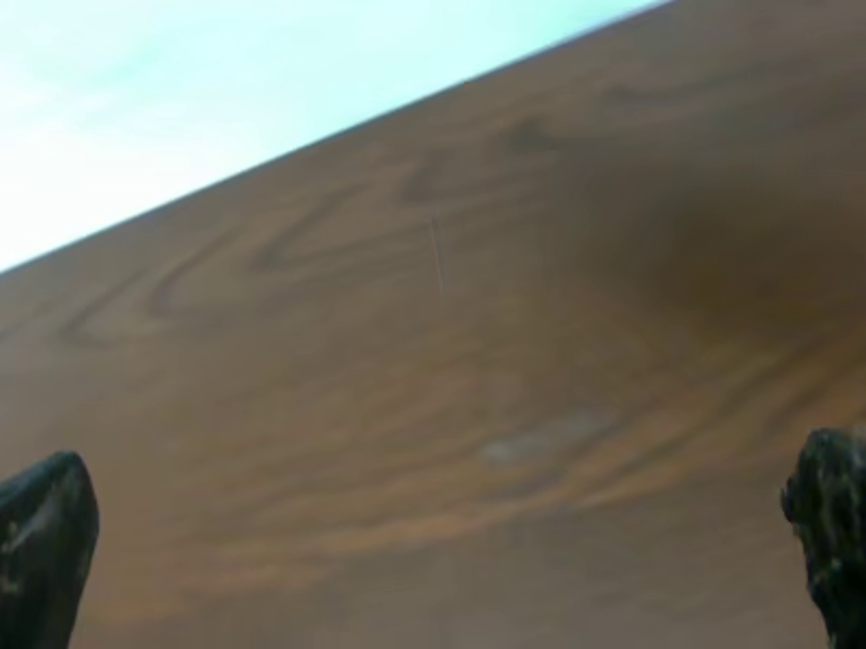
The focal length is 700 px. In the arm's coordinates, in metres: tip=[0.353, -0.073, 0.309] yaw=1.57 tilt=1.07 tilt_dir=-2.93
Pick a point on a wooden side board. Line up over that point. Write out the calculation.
Wooden side board: at (437, 377)
Where the gripper would land: below the image
Gap right in the image ≈ -0.107 m
Gap up in the image ≈ 0.170 m
Image right, in the arm's axes = (cos(yaw), sin(yaw)) = (cos(1.57), sin(1.57)) = (0.001, 1.000)
Image up, in the arm's axes = (-sin(yaw), cos(yaw)) = (-1.000, 0.001)
Move = gap right × image right + gap up × image up = -0.107 × (0.001, 1.000) + 0.170 × (-1.000, 0.001) = (-0.170, -0.107) m
Target = tip + move = (0.353, -0.073) + (-0.170, -0.107) = (0.183, -0.180) m
Length of the move = √((-0.170)² + (-0.107)²) = 0.201 m
Lined up to begin with (within 0.02 m)? 0.201 ≥ 0.02, so no
